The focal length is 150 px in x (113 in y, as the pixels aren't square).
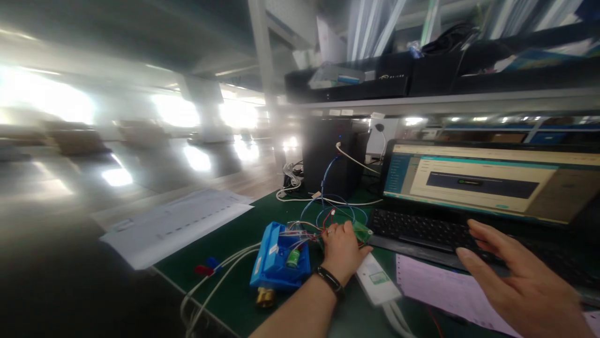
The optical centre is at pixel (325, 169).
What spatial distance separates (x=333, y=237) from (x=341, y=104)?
46.3 cm

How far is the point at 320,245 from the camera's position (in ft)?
1.125

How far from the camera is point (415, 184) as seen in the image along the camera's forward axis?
18.19 inches

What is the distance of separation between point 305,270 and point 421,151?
1.548ft

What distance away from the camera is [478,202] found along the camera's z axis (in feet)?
1.355

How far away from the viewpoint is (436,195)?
0.450 metres

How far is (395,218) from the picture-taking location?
0.461m

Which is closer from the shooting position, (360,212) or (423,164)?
(423,164)

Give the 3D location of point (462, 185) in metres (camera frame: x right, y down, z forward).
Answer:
(0.385, 0.059, 0.416)

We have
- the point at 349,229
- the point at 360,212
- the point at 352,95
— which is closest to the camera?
the point at 349,229

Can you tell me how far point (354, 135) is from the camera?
0.486 meters

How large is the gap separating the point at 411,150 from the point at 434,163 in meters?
0.077

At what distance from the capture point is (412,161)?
0.440 metres

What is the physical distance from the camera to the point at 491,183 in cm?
39.0

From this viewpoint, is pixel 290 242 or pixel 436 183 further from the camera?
pixel 436 183

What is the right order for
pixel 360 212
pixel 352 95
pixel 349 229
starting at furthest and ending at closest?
pixel 360 212 > pixel 352 95 > pixel 349 229

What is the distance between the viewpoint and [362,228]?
0.394 metres

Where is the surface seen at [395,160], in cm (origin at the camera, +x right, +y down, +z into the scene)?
(22.0, -4.0, 46.2)

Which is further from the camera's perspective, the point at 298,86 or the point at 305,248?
the point at 298,86

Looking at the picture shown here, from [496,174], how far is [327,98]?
20.18 inches

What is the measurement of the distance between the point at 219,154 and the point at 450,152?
913.1cm

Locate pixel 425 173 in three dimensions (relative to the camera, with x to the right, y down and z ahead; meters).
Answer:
(0.298, 0.013, 0.438)

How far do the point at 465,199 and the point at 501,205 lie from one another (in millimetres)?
79
